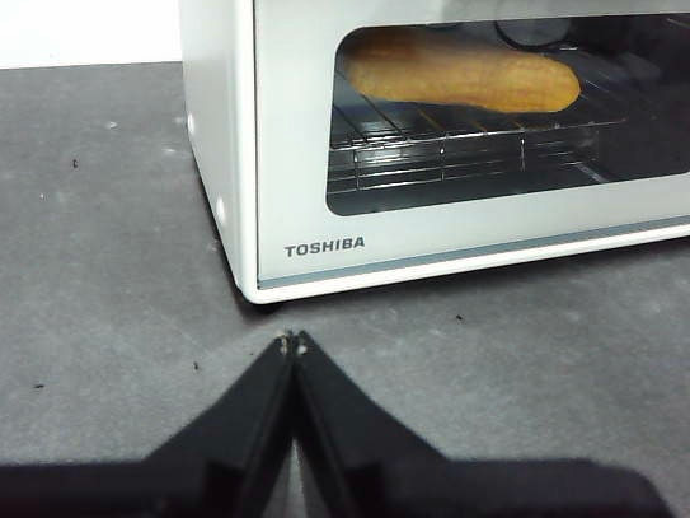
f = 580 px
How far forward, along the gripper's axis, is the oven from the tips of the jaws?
approx. 16.7 cm
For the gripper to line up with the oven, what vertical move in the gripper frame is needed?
up: 3.5 cm
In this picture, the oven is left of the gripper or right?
right
